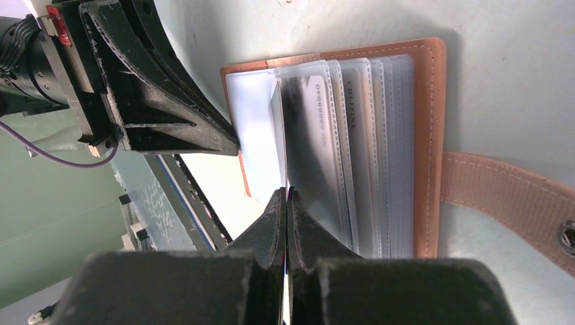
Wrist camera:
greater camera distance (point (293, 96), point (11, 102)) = point (11, 102)
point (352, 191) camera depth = 12.0 cm
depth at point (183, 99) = 19.6 cm
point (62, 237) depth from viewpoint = 160.6 cm
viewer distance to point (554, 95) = 8.2 cm
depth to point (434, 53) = 10.1 cm
